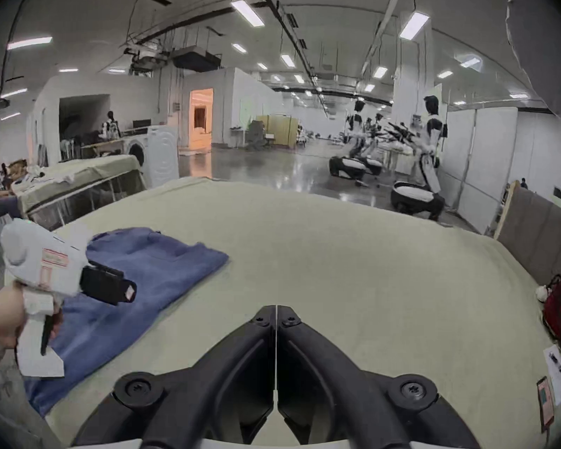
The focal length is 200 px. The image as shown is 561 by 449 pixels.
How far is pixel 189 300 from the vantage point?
330 mm

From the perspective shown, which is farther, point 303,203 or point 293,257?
point 303,203

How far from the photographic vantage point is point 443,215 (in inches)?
91.57

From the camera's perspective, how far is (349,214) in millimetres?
798

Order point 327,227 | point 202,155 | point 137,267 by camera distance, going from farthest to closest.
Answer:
point 202,155 > point 327,227 > point 137,267

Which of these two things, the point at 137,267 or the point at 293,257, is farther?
the point at 293,257

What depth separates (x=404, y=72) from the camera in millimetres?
3747

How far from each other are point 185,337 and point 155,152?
260.4 centimetres

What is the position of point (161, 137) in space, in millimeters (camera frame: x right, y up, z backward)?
(-1551, 1137, -2144)

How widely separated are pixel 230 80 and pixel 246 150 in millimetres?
2645

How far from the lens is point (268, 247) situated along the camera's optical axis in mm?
527

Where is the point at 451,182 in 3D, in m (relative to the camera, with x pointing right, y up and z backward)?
(2.987, 0.726, -2.574)

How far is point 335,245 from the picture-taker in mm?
566

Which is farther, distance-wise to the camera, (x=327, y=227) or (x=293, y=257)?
(x=327, y=227)

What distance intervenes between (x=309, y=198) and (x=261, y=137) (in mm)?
6175

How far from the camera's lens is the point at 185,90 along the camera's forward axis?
19.780ft

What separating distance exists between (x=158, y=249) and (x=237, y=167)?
149.56 inches

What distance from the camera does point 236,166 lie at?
405.2cm

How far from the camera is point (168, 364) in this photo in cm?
21.0

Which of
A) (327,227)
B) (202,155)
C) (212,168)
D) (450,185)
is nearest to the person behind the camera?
(327,227)

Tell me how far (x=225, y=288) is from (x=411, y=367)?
1.218 feet

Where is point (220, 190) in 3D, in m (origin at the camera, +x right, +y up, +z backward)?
(-0.293, 0.166, -0.938)

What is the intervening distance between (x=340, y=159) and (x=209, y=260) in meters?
3.554
